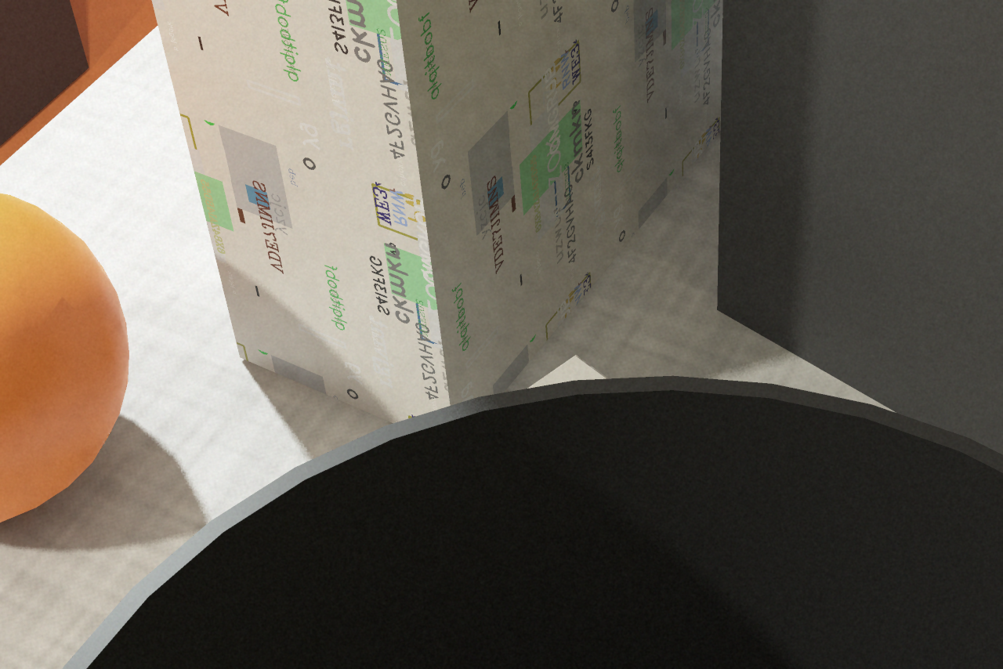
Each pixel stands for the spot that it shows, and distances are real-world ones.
The segment joining point <442, 106> and point <838, 453> has a length of 108 millimetres.
The depth of point <130, 300> exceeds that of point <838, 453> by 164 millimetres.
From where the picture was taken, point <863, 545> is about 279 millimetres away.
Point <497, 599> is at a depth of 297 millimetres.
In this photo, of point <336, 460> and point <940, 55>, the more distant one is point <940, 55>.
Measured point to point, point <863, 545> and point <940, 55> are 96 millimetres apart.
